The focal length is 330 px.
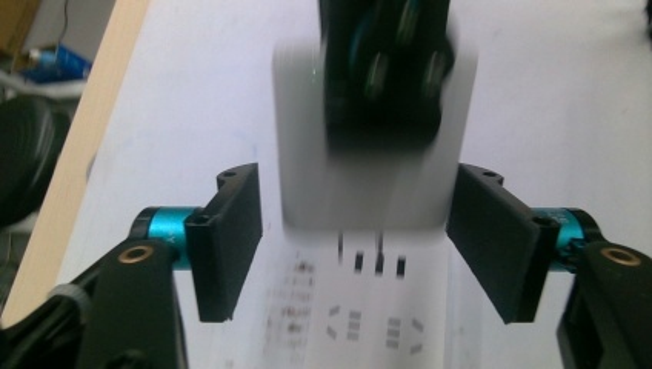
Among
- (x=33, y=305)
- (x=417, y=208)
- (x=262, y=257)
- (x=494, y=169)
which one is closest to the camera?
(x=417, y=208)

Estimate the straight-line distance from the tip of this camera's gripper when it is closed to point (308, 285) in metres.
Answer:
0.170

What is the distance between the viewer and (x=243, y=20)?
364mm

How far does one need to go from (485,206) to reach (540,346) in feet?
0.580

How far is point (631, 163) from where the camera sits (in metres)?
0.222

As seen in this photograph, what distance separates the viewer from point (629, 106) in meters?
0.232

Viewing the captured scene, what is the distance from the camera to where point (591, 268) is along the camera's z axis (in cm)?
6.4

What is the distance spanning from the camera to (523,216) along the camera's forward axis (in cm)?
7.7

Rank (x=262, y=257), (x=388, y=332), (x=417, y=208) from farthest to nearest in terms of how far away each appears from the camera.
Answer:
(x=262, y=257), (x=388, y=332), (x=417, y=208)

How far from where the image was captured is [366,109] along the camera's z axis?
100 mm

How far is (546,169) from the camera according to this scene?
0.236 meters

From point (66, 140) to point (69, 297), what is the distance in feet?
1.425

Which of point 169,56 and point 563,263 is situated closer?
point 563,263

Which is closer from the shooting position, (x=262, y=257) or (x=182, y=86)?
(x=262, y=257)

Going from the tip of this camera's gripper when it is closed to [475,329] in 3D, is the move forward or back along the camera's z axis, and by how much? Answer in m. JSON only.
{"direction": "forward", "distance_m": 0.109}

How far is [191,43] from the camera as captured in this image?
14.90 inches

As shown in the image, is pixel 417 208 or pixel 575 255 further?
pixel 417 208

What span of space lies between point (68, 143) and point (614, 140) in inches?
21.18

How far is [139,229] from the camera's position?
8.0 centimetres

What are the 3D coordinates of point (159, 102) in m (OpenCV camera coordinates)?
(-0.184, -0.091, 0.366)

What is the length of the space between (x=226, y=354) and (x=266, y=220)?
11.0cm

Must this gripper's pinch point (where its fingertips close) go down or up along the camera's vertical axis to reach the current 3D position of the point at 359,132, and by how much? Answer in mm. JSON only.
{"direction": "up", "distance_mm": 17}

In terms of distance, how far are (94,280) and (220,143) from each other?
0.270m

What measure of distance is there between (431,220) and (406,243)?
0.116 meters

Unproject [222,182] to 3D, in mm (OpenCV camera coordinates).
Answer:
(-32, -1, 102)

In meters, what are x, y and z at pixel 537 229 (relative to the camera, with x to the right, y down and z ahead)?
(0.046, 0.010, 0.072)

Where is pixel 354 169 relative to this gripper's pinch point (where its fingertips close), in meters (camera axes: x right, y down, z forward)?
(-0.001, -0.006, -0.010)
